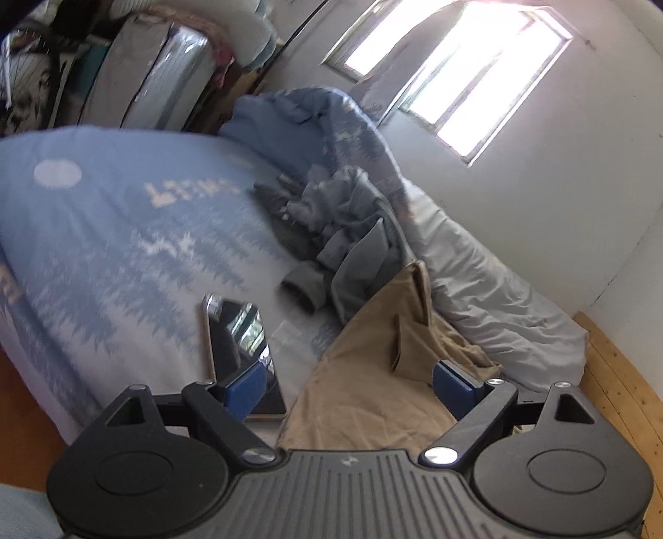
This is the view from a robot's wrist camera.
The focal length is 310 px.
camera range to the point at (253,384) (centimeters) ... 12.4
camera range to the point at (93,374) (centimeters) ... 19.4
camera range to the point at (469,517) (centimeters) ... 4.0
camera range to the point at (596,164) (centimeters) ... 120.5
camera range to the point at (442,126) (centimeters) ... 141.7
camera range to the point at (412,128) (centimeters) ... 137.0
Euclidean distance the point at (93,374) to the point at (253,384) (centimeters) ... 19.8
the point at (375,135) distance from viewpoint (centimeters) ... 89.8
